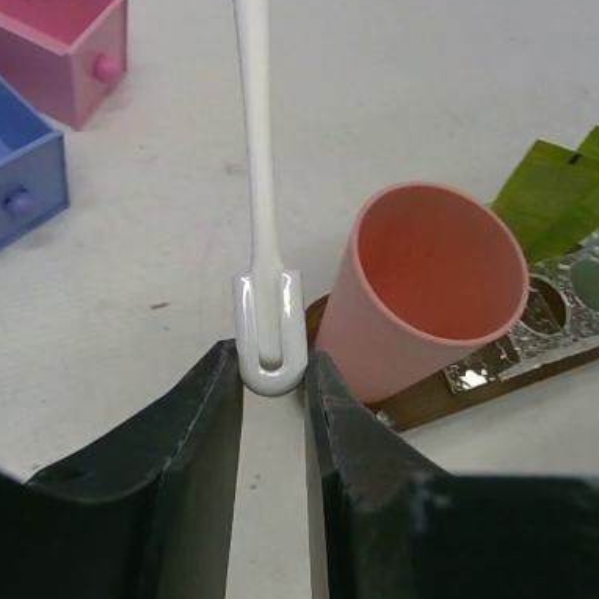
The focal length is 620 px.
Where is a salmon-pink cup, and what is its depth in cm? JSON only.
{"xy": [430, 286], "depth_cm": 35.8}
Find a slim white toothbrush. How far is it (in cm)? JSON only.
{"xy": [267, 294], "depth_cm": 13.5}
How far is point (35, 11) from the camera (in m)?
0.475
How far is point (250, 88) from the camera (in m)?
0.145
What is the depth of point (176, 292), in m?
0.418
